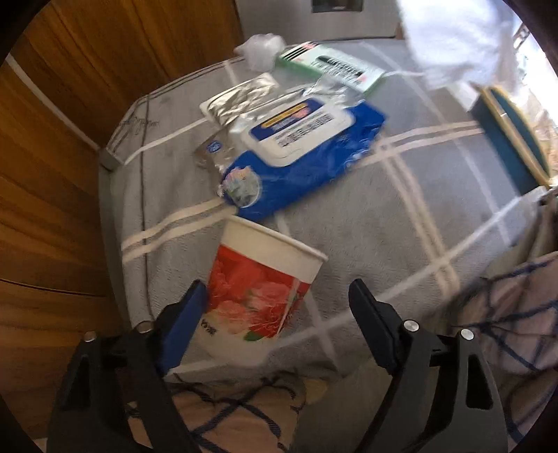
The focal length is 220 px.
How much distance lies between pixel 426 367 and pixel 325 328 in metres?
0.104

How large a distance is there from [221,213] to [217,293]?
0.285 ft

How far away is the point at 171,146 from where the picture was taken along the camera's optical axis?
20.6 centimetres

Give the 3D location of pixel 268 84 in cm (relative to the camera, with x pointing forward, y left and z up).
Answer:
(21.6, 0.9, 17.2)

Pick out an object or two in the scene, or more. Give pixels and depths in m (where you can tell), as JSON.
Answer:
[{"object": "foil tray", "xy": [240, 101], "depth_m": 0.206}, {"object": "red-and-white paper cup", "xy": [258, 293], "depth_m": 0.098}, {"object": "crumpled clear plastic wrap", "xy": [262, 53]}, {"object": "grey checked mat", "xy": [383, 216], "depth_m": 0.165}, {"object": "blue wet-wipe pack", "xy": [299, 150], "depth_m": 0.157}, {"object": "green-white box", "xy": [334, 66], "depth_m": 0.203}]

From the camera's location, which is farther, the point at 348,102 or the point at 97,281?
the point at 97,281

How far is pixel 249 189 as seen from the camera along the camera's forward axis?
156mm

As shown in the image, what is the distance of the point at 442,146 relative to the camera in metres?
0.179

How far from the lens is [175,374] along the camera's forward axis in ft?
0.456

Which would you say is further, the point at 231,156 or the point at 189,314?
the point at 231,156

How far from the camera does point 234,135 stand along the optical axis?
171mm

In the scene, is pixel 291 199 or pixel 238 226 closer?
pixel 238 226

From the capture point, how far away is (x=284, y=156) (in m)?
0.157

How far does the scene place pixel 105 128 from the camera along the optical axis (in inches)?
14.48

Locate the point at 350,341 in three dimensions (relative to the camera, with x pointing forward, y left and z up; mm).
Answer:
(139, -56, -85)

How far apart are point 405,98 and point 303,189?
0.207 m

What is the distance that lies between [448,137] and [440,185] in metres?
0.083

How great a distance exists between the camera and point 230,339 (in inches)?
4.02
